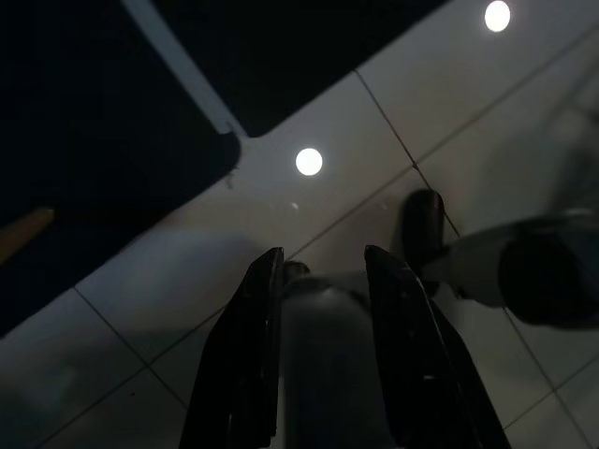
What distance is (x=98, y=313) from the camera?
1.989 feet

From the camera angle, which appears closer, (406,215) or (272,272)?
(272,272)

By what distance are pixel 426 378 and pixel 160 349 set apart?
25.24 inches

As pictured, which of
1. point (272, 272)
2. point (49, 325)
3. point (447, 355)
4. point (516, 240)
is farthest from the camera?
point (49, 325)

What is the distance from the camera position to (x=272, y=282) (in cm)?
9.1

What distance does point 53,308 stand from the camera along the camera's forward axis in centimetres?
59.5

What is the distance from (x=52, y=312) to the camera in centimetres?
59.6

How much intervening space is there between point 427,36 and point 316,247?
400 millimetres

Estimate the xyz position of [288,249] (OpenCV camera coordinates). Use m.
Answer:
(-0.023, 0.043, 0.643)

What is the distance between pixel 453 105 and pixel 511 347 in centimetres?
48.8

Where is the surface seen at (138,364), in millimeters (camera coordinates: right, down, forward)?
(-270, 233, 626)

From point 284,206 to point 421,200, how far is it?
0.24 meters

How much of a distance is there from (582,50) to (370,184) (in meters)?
0.46

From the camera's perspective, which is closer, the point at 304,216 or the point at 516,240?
the point at 516,240

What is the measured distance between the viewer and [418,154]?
0.66 m

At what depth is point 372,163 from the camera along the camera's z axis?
649mm

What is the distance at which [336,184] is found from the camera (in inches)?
25.35

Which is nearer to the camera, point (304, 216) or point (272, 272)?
point (272, 272)

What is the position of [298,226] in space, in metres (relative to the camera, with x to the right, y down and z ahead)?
(-0.008, 0.005, 0.641)

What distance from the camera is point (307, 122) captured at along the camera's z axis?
62.3cm

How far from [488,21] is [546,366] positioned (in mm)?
677

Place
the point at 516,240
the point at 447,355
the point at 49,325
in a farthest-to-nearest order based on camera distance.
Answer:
the point at 49,325 → the point at 516,240 → the point at 447,355

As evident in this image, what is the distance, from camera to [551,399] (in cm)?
79.0
